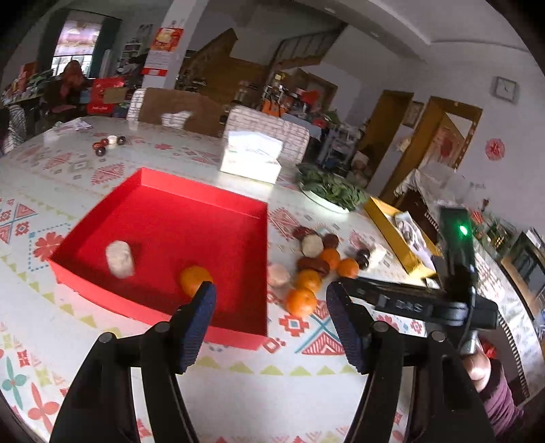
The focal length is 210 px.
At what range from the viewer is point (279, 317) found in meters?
0.22

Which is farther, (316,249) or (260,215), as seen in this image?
(260,215)

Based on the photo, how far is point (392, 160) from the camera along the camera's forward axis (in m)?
2.61

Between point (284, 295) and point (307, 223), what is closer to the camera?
point (284, 295)

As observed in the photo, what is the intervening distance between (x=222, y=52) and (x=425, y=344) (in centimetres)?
494.5

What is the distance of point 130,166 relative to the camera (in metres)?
0.35

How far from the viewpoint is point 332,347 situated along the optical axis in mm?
208

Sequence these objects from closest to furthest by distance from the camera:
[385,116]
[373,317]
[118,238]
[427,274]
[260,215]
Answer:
[118,238] < [373,317] < [260,215] < [427,274] < [385,116]

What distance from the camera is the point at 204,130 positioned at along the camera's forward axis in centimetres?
83.8

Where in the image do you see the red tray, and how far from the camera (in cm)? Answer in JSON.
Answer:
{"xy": [102, 211], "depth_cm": 20.9}

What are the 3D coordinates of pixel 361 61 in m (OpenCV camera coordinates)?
(1.883, -3.540, 3.045)

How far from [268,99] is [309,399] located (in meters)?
2.90

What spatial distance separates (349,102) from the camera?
3.98m

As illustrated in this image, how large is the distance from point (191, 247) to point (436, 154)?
3393 mm

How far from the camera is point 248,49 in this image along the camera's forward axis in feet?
11.21

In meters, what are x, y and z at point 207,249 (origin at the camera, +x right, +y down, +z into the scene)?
(-0.082, 0.026, 0.260)

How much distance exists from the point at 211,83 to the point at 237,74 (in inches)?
22.16

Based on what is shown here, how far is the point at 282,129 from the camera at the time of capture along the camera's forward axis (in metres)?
0.92
